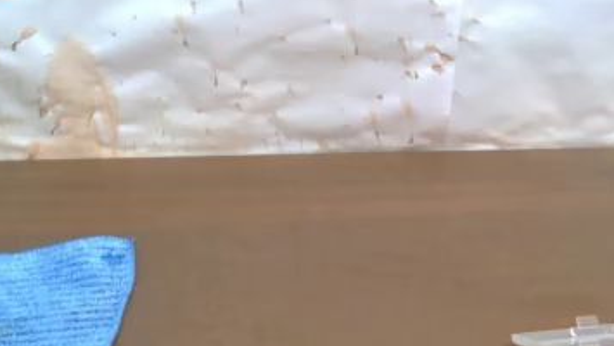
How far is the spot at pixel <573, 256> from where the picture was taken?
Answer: It's roughly 44.9 centimeters from the lens.
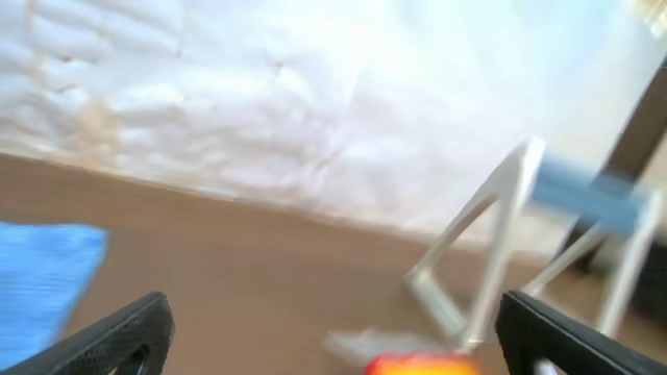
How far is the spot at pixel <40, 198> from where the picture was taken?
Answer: It's roughly 43.1 centimeters from the lens.
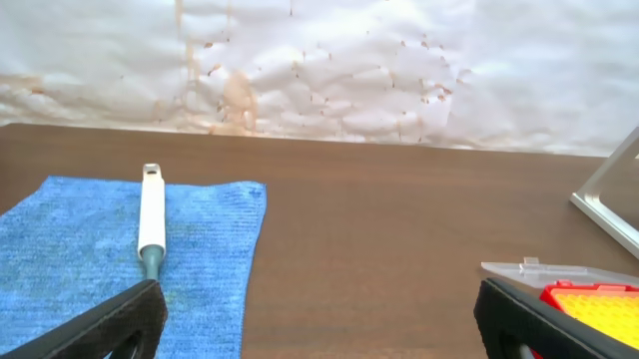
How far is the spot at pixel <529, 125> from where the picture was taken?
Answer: It's roughly 61.7 centimeters from the lens.
